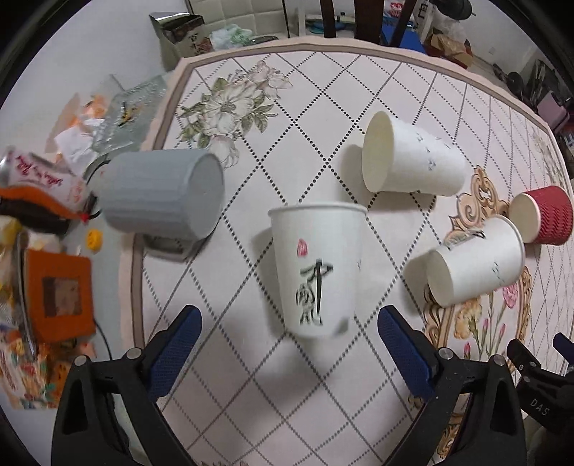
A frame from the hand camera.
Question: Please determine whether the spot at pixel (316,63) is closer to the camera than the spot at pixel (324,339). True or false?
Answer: False.

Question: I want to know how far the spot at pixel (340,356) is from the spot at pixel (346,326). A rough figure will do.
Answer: Roughly 6 cm in a straight line.

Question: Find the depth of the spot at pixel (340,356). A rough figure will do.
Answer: 18 cm from the camera.

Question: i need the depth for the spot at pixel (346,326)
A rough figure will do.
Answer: The spot at pixel (346,326) sits about 14 cm away.

